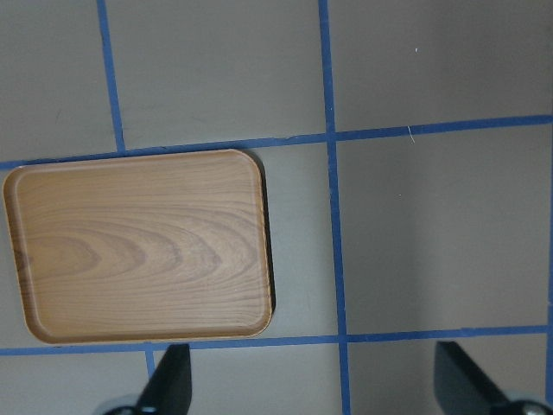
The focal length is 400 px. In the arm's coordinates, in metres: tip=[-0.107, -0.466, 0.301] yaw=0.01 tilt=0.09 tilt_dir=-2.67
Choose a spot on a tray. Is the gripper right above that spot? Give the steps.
Tray: pixel (136, 248)
Spot straight below the gripper: (310, 220)
Error right in the image ≈ -0.207 m
Error up in the image ≈ -0.036 m
Image right, in the arm's axes = (cos(yaw), sin(yaw)) = (cos(0.01), sin(0.01)) = (1.000, 0.010)
Image up, in the arm's axes = (-sin(yaw), cos(yaw)) = (-0.010, 1.000)
Move = error right × image right + error up × image up = -0.207 × (1.000, 0.010) + (-0.036) × (-0.010, 1.000) = (-0.207, -0.038) m
New position = tip + move = (-0.107, -0.466) + (-0.207, -0.038) = (-0.314, -0.504) m
Length of the move = √((-0.207)² + (-0.038)²) = 0.210 m
Lined up (within 0.02 m)? 0.210 ≥ 0.02, so no
